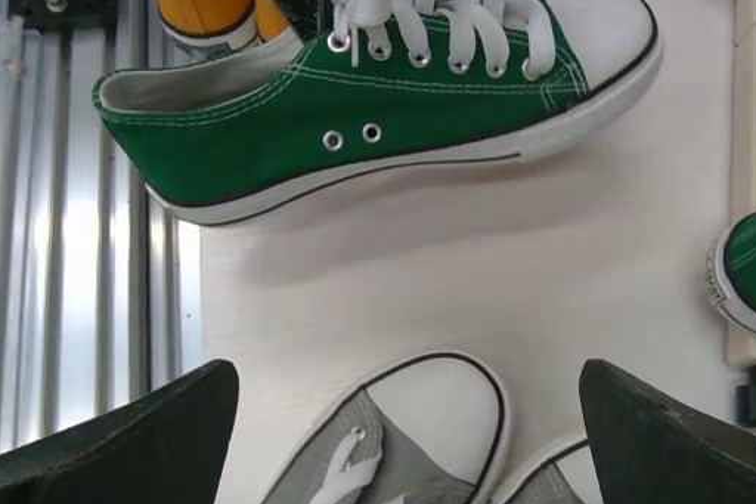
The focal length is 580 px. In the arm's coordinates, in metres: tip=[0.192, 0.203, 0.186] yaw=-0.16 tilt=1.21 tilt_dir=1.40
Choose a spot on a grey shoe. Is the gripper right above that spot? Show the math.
Grey shoe: at (387, 487)
Going straight down, the gripper lands at: (398, 436)
Error right in the image: about -0.004 m
Error up in the image: about -0.023 m
Image right, in the arm's axes = (cos(yaw), sin(yaw)) = (cos(-0.16), sin(-0.16)) = (0.987, -0.159)
Image up, in the arm's axes = (-sin(yaw), cos(yaw)) = (0.159, 0.987)
Move = error right * image right + error up * image up = -0.004 * (0.987, -0.159) + (-0.023) * (0.159, 0.987) = (-0.008, -0.022) m
Target = tip + move = (0.192, 0.203) + (-0.008, -0.022) = (0.184, 0.181) m
Distance to move = sqrt((-0.008)^2 + (-0.022)^2) = 0.023 m
Lined up (within 0.02 m)? 0.023 >= 0.02, so no
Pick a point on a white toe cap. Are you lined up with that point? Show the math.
White toe cap: at (443, 402)
Going straight down, the gripper lands at: (398, 436)
Error right in the image: about 0.022 m
Error up in the image: about 0.017 m
Image right, in the arm's axes = (cos(yaw), sin(yaw)) = (cos(-0.16), sin(-0.16)) = (0.987, -0.159)
Image up, in the arm's axes = (-sin(yaw), cos(yaw)) = (0.159, 0.987)
Move = error right * image right + error up * image up = 0.022 * (0.987, -0.159) + 0.017 * (0.159, 0.987) = (0.024, 0.013) m
Target = tip + move = (0.192, 0.203) + (0.024, 0.013) = (0.216, 0.216) m
Distance to move = sqrt(0.024^2 + 0.013^2) = 0.027 m
Lined up (within 0.02 m)? 0.027 >= 0.02, so no
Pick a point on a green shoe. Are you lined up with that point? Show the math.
Green shoe: at (473, 67)
Going straight down, the gripper lands at: (398, 436)
Error right in the image: about 0.029 m
Error up in the image: about 0.149 m
Image right, in the arm's axes = (cos(yaw), sin(yaw)) = (cos(-0.16), sin(-0.16)) = (0.987, -0.159)
Image up, in the arm's axes = (-sin(yaw), cos(yaw)) = (0.159, 0.987)
Move = error right * image right + error up * image up = 0.029 * (0.987, -0.159) + 0.149 * (0.159, 0.987) = (0.052, 0.142) m
Target = tip + move = (0.192, 0.203) + (0.052, 0.142) = (0.244, 0.345) m
Distance to move = sqrt(0.052^2 + 0.142^2) = 0.151 m
Lined up (within 0.02 m)? 0.151 >= 0.02, so no
